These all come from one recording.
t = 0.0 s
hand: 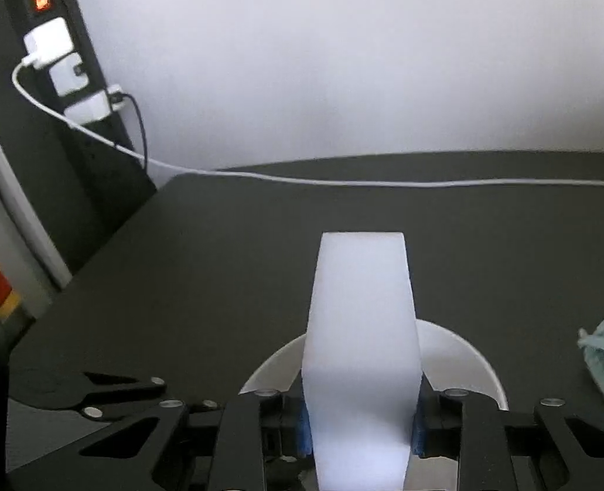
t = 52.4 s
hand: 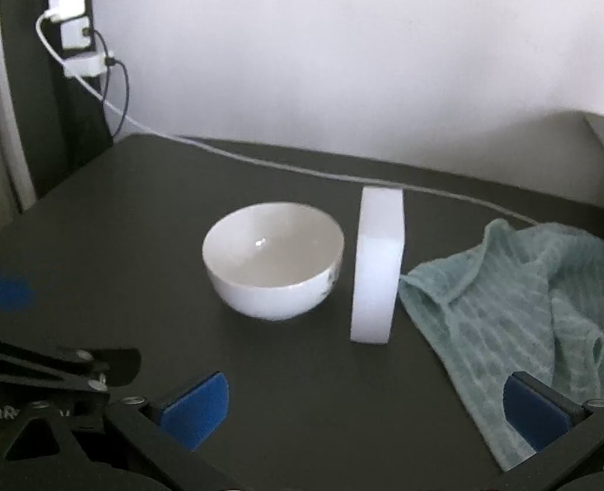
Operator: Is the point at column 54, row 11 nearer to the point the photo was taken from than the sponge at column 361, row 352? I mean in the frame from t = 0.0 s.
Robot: No.
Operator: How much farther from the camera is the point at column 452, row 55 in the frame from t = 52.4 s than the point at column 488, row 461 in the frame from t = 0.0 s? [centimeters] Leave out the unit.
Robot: 46.0
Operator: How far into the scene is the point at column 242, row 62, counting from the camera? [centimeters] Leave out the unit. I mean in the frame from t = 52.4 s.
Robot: 64.0
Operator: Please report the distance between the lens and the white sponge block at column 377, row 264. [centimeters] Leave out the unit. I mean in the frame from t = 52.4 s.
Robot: 30.1
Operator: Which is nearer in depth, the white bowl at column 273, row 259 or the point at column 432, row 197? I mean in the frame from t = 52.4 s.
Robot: white bowl at column 273, row 259
